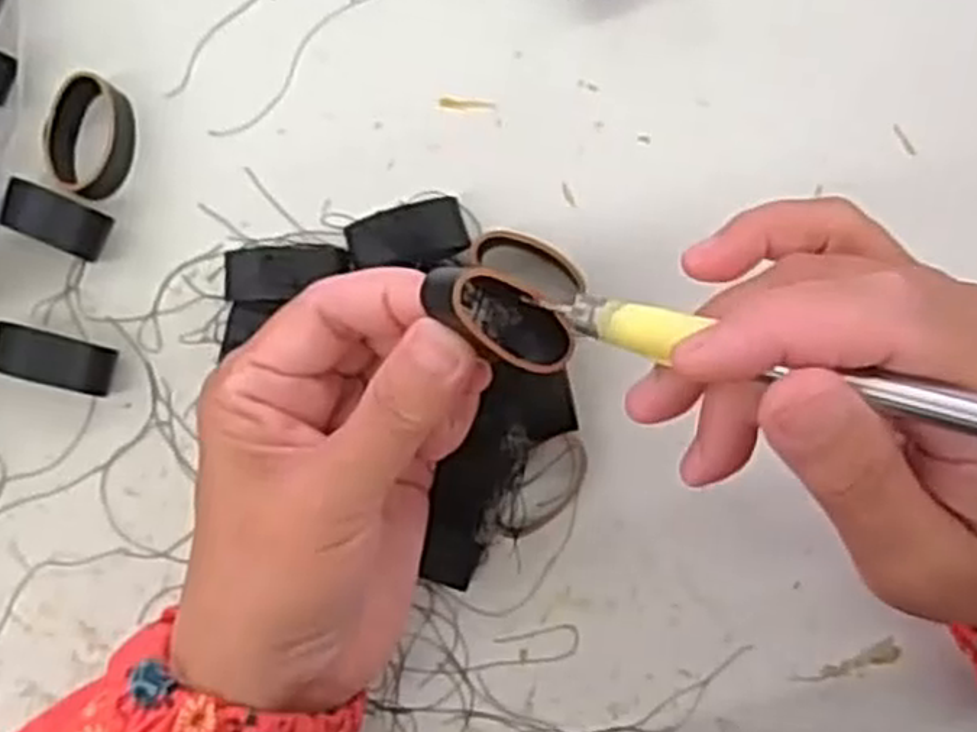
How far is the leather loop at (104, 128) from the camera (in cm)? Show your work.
Edges: (90, 73), (90, 201)
Actual span ~ 4.5 cm
Apparent span = 201 - 73 = 128 px
Focal length ~ 1040 px
Distance = focal length * actual span / apparent span = 1040 * 4.5 / 128 = 36.6 cm
